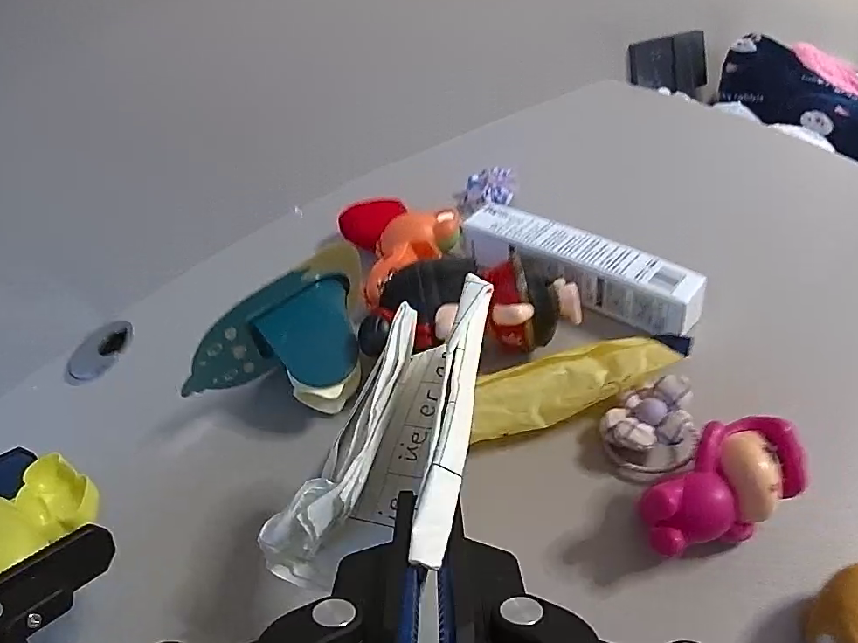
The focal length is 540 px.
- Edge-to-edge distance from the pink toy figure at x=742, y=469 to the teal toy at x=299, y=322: 13.0 centimetres
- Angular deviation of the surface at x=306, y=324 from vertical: 57°
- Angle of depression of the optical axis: 40°
